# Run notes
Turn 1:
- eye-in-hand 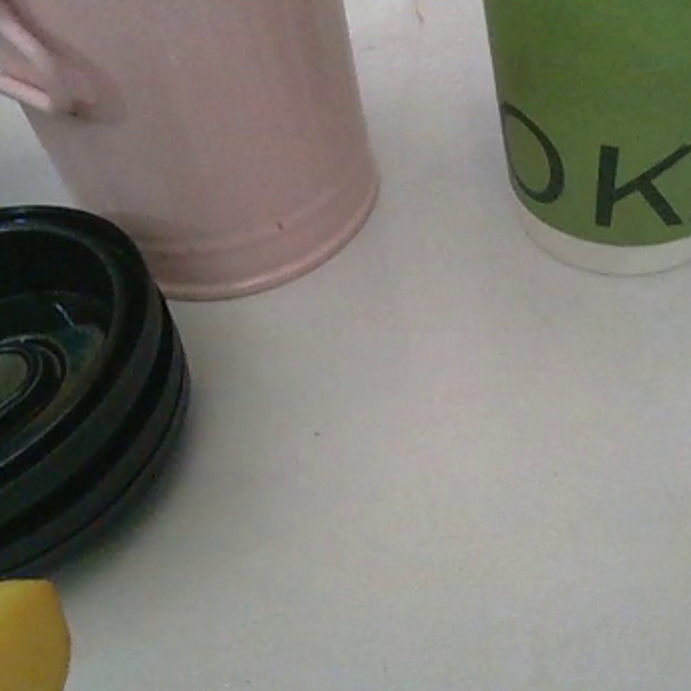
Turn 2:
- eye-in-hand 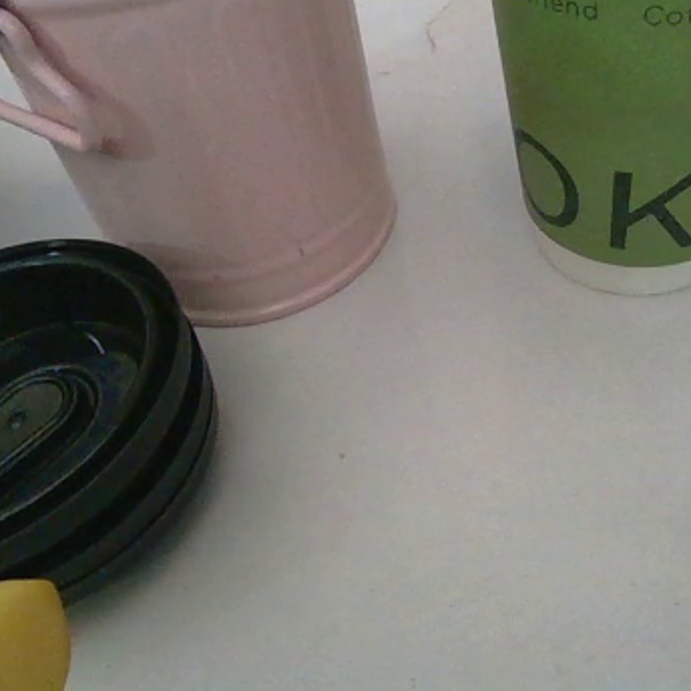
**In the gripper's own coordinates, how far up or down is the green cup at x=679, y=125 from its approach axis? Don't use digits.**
four centimetres up

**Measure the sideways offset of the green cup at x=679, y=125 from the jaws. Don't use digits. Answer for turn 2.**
five centimetres right

